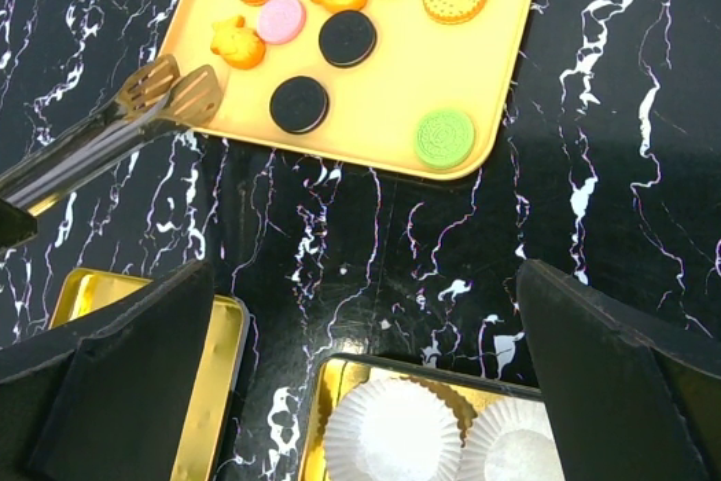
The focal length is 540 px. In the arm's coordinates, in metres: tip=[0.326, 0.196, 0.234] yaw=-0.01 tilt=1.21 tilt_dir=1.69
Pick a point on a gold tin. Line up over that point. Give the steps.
Gold tin: at (466, 404)
Where the gripper would land: (477, 334)
Gap right in the picture ≈ -0.006 m
Gap up in the picture ≈ -0.042 m
Picture right, in the arm's axes = (cos(yaw), sin(yaw)) = (cos(-0.01), sin(-0.01)) = (1.000, -0.010)
Picture up, in the arm's axes = (-sin(yaw), cos(yaw)) = (0.010, 1.000)
Move = gap right × picture right + gap up × picture up = -0.006 × (1.000, -0.010) + (-0.042) × (0.010, 1.000) = (-0.006, -0.042) m
New position = tip + move = (0.326, 0.196) + (-0.006, -0.042) = (0.320, 0.154) m
Length of the move = √((-0.006)² + (-0.042)²) = 0.042 m
Lined up before the move (within 0.02 m)? 0.042 ≥ 0.02, so no
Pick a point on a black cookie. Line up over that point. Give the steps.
Black cookie: at (346, 39)
Where the gripper would land: (477, 334)
Gap right in the picture ≈ -0.083 m
Gap up in the picture ≈ 0.227 m
Picture right, in the arm's axes = (cos(yaw), sin(yaw)) = (cos(-0.01), sin(-0.01)) = (1.000, -0.010)
Picture up, in the arm's axes = (-sin(yaw), cos(yaw)) = (0.010, 1.000)
Move = gap right × picture right + gap up × picture up = -0.083 × (1.000, -0.010) + 0.227 × (0.010, 1.000) = (-0.081, 0.228) m
New position = tip + move = (0.326, 0.196) + (-0.081, 0.228) = (0.245, 0.424) m
Length of the move = √((-0.081)² + 0.228²) = 0.242 m
Lined up before the move (within 0.02 m)? 0.242 ≥ 0.02, so no
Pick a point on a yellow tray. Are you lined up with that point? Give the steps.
Yellow tray: at (426, 66)
Where the gripper would land: (477, 334)
Gap right in the picture ≈ -0.023 m
Gap up in the picture ≈ 0.196 m
Picture right, in the arm's axes = (cos(yaw), sin(yaw)) = (cos(-0.01), sin(-0.01)) = (1.000, -0.010)
Picture up, in the arm's axes = (-sin(yaw), cos(yaw)) = (0.010, 1.000)
Move = gap right × picture right + gap up × picture up = -0.023 × (1.000, -0.010) + 0.196 × (0.010, 1.000) = (-0.021, 0.196) m
New position = tip + move = (0.326, 0.196) + (-0.021, 0.196) = (0.305, 0.392) m
Length of the move = √((-0.021)² + 0.196²) = 0.197 m
Lined up (within 0.02 m)? 0.197 ≥ 0.02, so no
